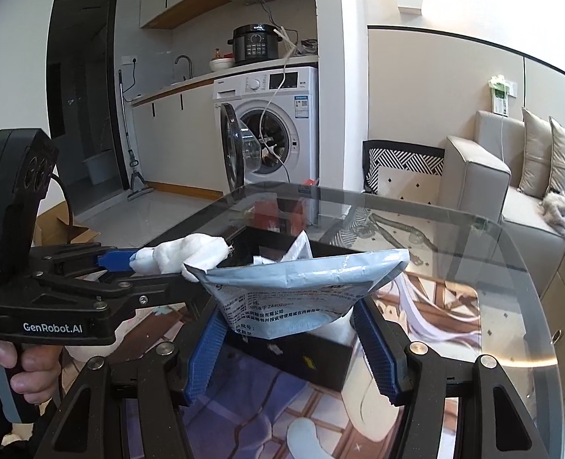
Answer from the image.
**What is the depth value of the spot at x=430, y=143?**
51.9 in

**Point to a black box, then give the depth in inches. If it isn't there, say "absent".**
x=312, y=355, 7.0 in

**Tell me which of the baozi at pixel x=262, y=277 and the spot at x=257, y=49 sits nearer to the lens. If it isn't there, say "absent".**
absent

